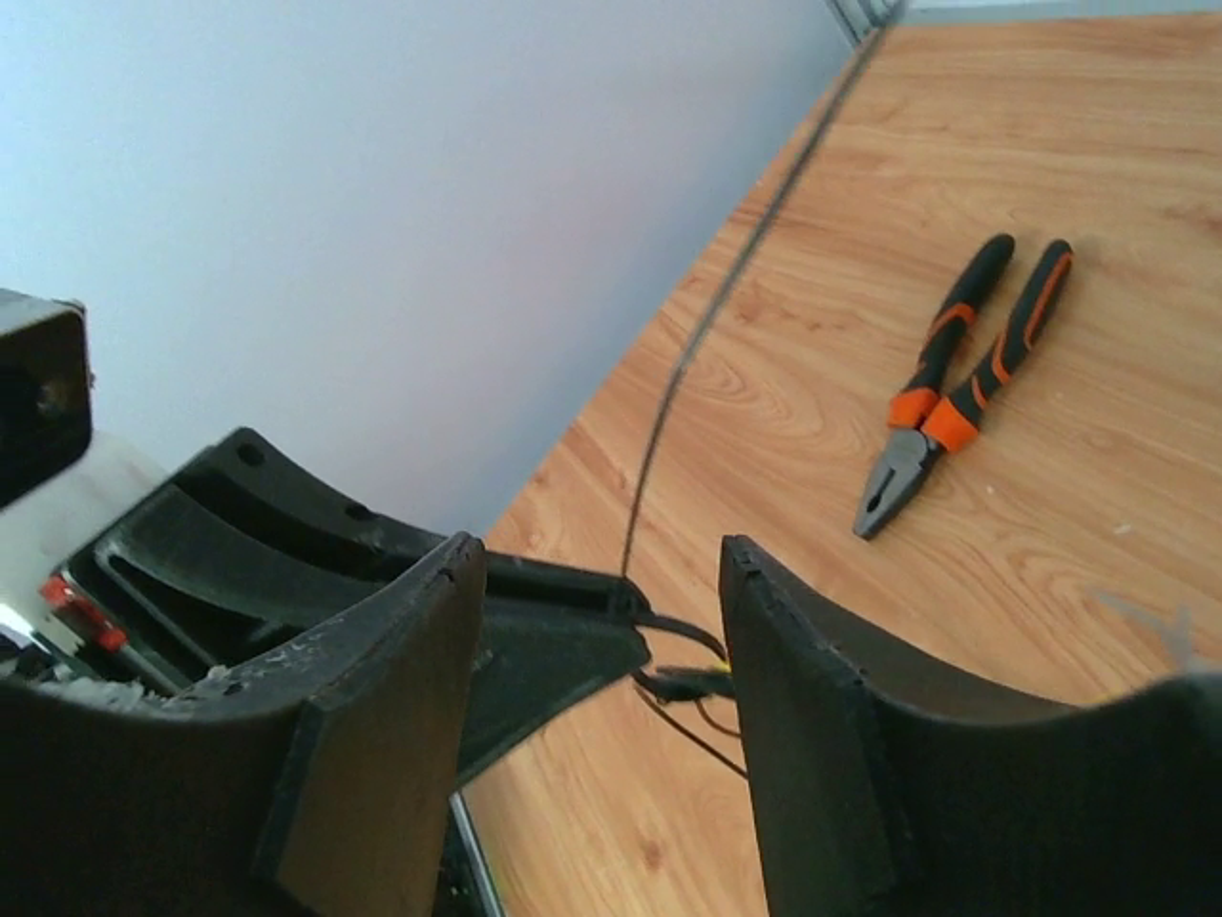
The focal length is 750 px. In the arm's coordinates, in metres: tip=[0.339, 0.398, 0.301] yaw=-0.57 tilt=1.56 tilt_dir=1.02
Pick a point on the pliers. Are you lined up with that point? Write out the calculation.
Pliers: at (930, 425)
Going straight down, the gripper lands at: (1031, 815)
Gap right in the image ~ 0.020 m (as if seen from straight overhead; perspective puts the point's pixel left of the landing spot)
Gap up in the image ~ 0.195 m
Image right, in the arm's axes = (cos(yaw), sin(yaw)) = (cos(-0.57), sin(-0.57)) = (0.842, -0.540)
Image up, in the arm's axes = (-sin(yaw), cos(yaw)) = (0.540, 0.842)
Move = gap right * image right + gap up * image up = 0.020 * (0.842, -0.540) + 0.195 * (0.540, 0.842) = (0.122, 0.153) m
Goal = tip + move = (0.339, 0.398) + (0.122, 0.153) = (0.461, 0.551) m
Length of the move = sqrt(0.122**2 + 0.153**2) = 0.196 m
Lined up (within 0.02 m)? 0.196 >= 0.02, so no
